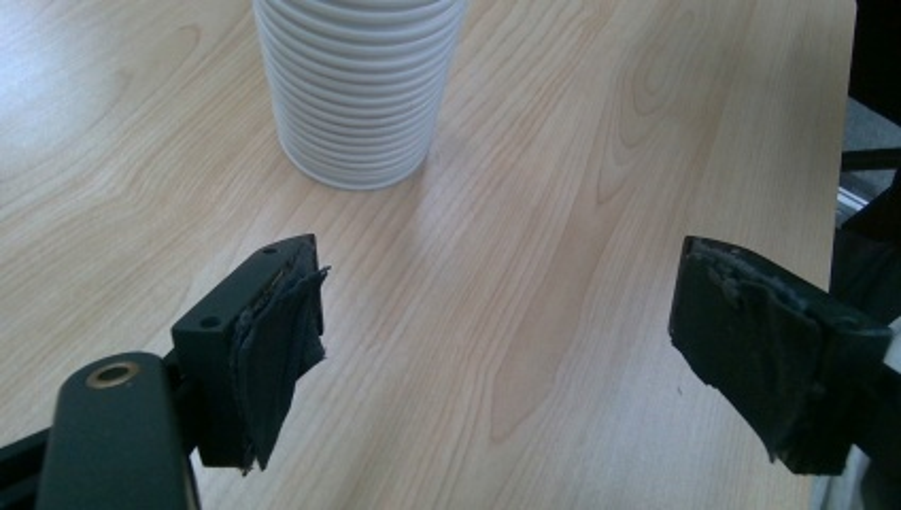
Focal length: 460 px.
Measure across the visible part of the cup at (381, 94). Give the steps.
True size ≈ 6.5 cm
Edge pixels: (273, 94), (443, 94)
Size in pixels = 443 - 273 = 170 px
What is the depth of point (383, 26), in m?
0.136
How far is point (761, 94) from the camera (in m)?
0.301
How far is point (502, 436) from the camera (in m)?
0.174
